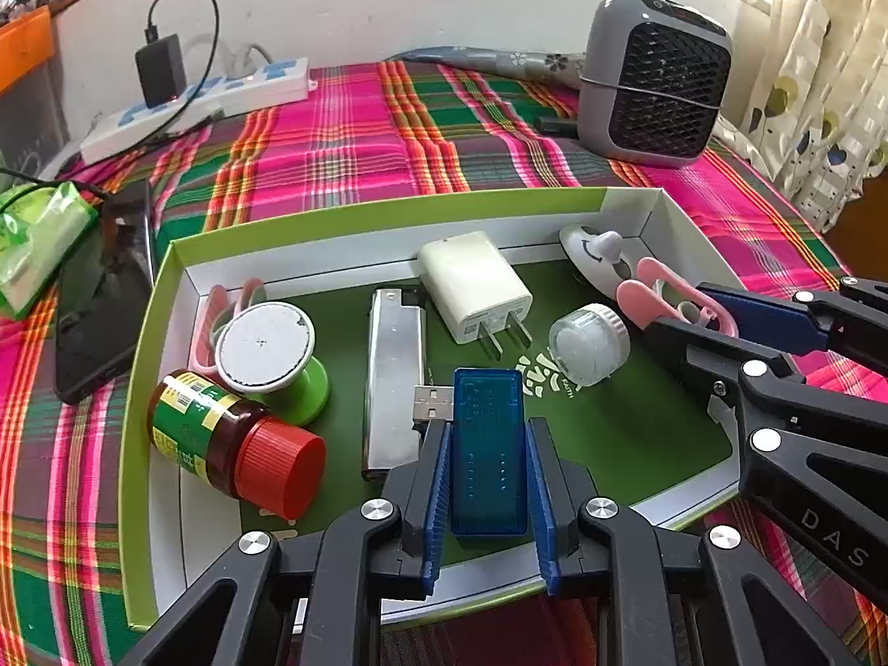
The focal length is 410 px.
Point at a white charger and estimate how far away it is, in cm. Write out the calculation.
Location: (479, 298)
Edge pixels: (440, 314), (515, 274)
Apparent size = sqrt((515 - 440)^2 + (314 - 274)^2) = 85 px
Physical size ≈ 3.3 cm
Distance = focal length * physical size / apparent size = 410 * 3.3 / 85 = 15.9 cm
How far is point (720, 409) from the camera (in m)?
0.148
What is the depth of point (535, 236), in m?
0.191
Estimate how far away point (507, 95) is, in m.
0.343
